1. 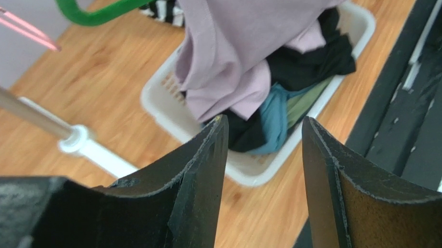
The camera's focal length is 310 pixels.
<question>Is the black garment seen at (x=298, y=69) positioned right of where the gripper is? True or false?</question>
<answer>True</answer>
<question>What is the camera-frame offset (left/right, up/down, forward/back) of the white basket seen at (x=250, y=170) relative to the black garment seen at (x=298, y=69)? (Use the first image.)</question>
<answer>7.1 cm to the left, 14.5 cm down, 0.4 cm back</answer>
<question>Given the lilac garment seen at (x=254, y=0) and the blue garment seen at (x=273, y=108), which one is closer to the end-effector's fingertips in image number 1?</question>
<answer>The lilac garment</answer>
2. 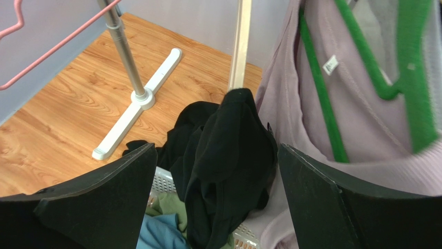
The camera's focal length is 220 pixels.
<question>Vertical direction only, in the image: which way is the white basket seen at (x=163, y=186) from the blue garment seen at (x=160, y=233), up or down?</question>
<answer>Up</answer>
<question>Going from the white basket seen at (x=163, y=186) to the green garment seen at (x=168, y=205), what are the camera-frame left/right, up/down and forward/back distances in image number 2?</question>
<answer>1.2 cm to the right, 3.2 cm down, 1.4 cm back</answer>
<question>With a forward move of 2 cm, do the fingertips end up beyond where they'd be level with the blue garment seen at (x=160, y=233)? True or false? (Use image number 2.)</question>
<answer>True</answer>
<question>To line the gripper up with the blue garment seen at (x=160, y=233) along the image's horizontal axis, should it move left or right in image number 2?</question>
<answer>Left</answer>
